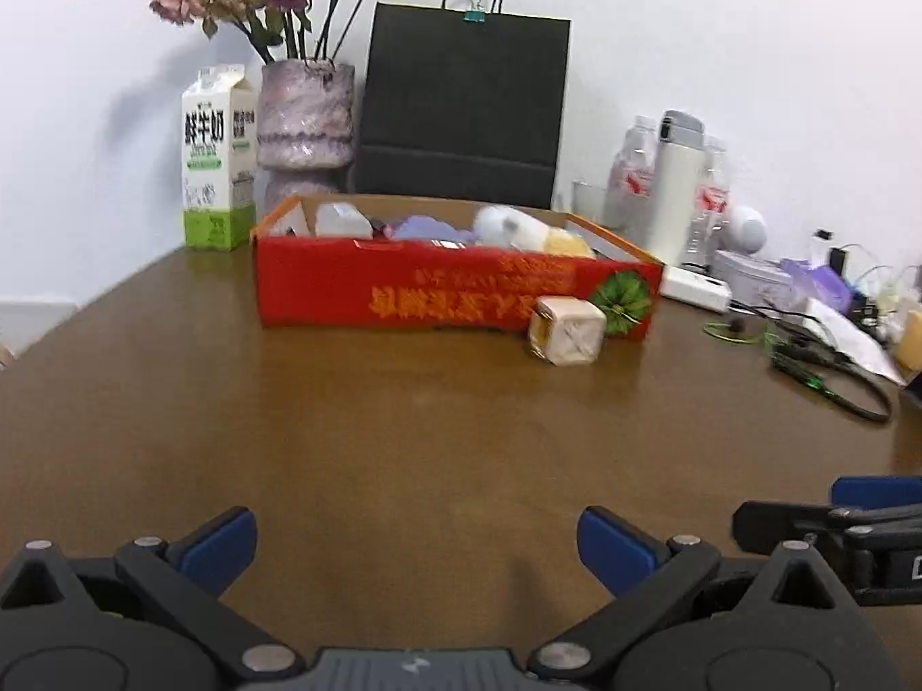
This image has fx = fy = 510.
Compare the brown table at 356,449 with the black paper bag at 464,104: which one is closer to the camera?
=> The brown table
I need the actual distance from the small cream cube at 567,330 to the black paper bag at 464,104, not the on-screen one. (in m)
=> Approx. 0.38 meters
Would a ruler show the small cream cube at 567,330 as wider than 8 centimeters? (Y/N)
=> N
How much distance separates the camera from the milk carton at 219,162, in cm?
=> Approx. 52 centimeters
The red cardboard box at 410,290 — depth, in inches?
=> Approx. 14 inches
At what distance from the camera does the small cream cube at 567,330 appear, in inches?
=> Approx. 13 inches
